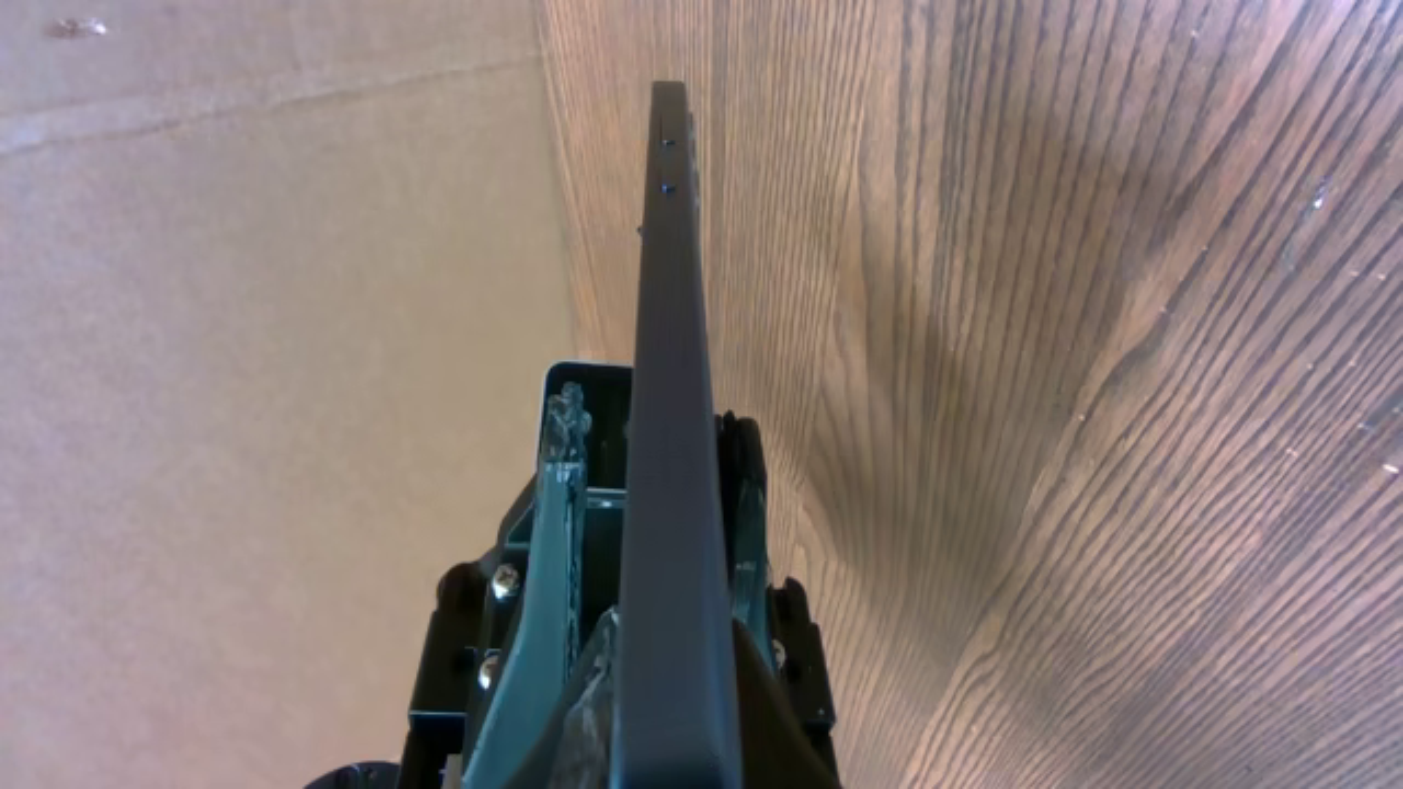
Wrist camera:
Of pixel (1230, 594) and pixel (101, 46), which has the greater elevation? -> pixel (101, 46)
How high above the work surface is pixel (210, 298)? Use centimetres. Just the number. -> 23.0
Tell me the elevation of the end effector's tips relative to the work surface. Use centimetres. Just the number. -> 21.6
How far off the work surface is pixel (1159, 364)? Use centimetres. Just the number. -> 0.0
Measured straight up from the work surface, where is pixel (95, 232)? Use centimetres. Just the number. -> 26.2
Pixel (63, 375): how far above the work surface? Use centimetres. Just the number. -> 30.8
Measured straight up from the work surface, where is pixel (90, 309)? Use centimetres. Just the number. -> 28.1
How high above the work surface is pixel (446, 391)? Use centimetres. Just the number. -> 11.7
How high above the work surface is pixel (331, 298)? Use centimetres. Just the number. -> 17.0
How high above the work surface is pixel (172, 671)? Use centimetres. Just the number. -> 36.0
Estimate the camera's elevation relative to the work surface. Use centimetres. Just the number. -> 24.9
